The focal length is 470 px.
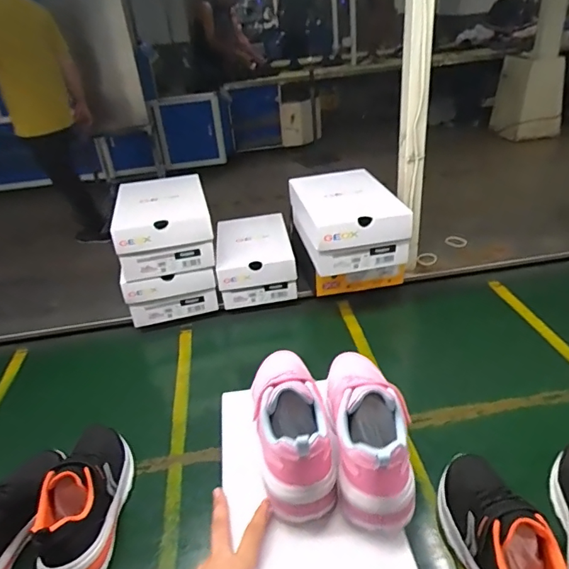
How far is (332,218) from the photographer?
0.866 m

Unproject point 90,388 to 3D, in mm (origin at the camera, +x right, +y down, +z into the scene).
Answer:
(-407, 218, 982)

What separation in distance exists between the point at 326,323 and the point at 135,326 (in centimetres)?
41.7

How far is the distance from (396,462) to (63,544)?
417mm

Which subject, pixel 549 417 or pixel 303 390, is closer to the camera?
pixel 303 390

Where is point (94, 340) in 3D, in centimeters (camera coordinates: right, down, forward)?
(-40.6, 11.9, 100.3)

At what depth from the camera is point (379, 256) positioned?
2.935 feet

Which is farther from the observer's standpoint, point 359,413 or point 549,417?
point 549,417

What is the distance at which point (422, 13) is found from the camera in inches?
32.97

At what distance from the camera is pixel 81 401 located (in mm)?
974

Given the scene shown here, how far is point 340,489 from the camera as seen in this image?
489 millimetres

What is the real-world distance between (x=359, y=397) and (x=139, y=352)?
642mm

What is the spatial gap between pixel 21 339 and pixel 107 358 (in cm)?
19.9

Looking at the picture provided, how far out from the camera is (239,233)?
110.5 centimetres

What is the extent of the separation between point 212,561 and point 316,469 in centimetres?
13.0

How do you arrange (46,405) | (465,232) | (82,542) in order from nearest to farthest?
(82,542) → (46,405) → (465,232)

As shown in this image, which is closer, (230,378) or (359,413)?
(359,413)

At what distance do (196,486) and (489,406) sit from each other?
472 millimetres

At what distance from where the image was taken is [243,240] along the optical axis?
107.6cm

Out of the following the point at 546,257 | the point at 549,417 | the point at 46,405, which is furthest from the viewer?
the point at 546,257

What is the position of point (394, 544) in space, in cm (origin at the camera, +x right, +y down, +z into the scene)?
(11.0, 26.1, 47.1)

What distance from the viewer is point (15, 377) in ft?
3.041

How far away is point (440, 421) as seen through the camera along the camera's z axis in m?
0.718
